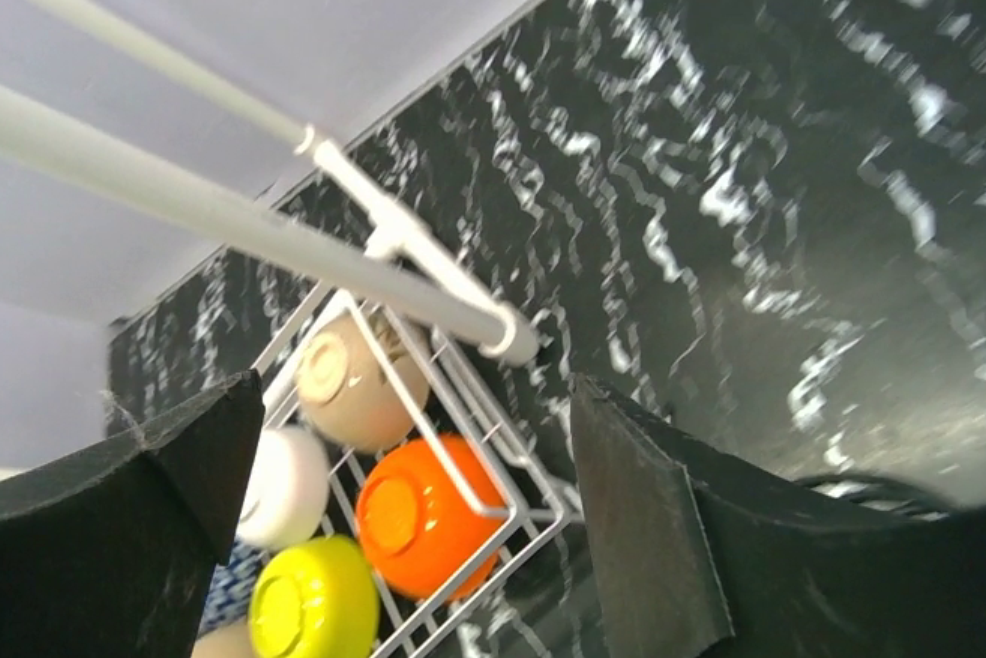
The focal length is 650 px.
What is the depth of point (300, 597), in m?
0.47
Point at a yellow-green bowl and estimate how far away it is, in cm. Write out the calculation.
Position in the image: (314, 603)
Edge pixels: (251, 601), (377, 601)
Span in pixels = 377 - 251 = 126 px
Actual span ~ 10.0 cm
Depth = focal length * actual span / span in pixels = 650 * 10.0 / 126 = 51.6 cm
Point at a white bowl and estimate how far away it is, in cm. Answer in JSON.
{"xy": [287, 495], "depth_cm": 53.0}
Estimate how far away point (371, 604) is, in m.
0.48
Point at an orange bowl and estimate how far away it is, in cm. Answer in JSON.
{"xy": [419, 531], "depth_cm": 41.9}
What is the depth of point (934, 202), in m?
0.37
